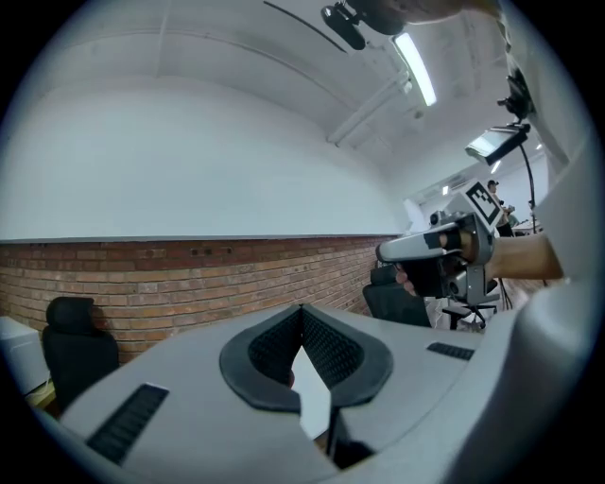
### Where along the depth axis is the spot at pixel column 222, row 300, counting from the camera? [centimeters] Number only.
66.5

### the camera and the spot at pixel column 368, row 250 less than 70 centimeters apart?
no

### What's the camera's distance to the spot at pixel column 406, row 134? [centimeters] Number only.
208.3

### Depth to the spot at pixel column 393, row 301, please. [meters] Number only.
0.974

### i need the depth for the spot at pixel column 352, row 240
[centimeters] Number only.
152.5

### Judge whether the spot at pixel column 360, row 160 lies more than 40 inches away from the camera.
yes

